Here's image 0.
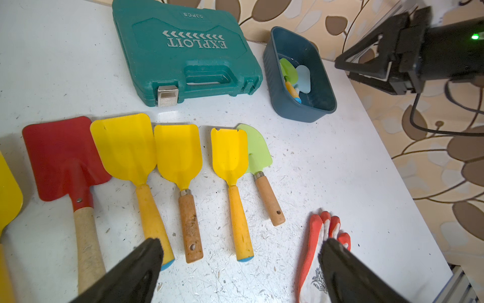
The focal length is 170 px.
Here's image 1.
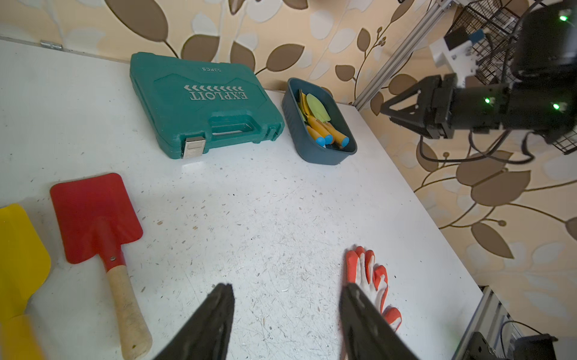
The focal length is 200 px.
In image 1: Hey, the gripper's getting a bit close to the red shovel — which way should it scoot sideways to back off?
Right.
